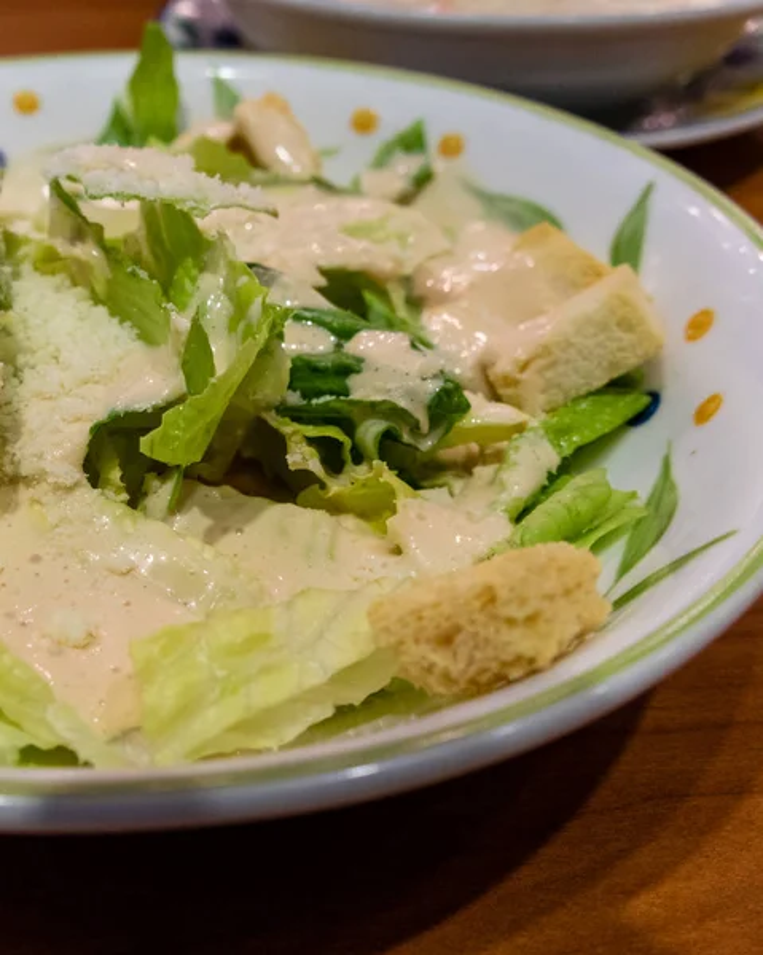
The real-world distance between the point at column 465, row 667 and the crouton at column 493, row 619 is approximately 0.8 cm.
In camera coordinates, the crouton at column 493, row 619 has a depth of 23.0 cm.
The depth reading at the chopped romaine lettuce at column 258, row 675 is 23.8 cm.
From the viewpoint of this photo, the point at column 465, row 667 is 22.9 cm away.
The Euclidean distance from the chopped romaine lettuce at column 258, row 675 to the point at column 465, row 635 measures 3.3 cm.
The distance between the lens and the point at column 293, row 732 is 23.3 cm.
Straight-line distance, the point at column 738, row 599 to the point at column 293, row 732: 6.9 cm.
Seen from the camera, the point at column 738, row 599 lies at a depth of 23.4 cm.
